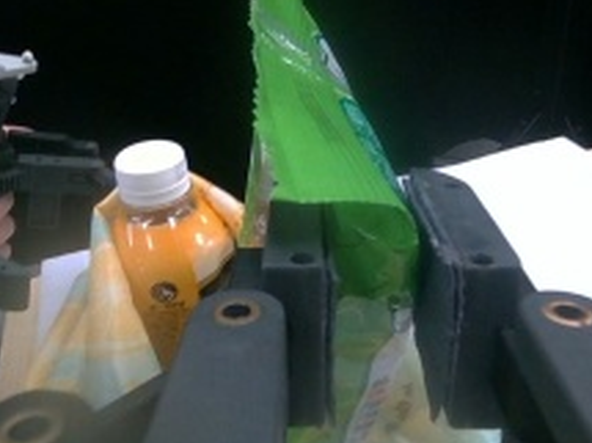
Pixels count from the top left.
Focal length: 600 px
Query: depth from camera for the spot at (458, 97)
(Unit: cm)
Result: 150.9 centimetres.
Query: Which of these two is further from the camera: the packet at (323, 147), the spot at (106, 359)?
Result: The spot at (106, 359).
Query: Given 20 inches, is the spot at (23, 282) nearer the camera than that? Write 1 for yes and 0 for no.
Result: 1
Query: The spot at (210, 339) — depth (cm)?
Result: 6.7 centimetres.
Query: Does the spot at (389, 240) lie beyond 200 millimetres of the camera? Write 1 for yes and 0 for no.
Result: 0
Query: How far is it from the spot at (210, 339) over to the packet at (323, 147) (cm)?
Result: 3.7 centimetres.
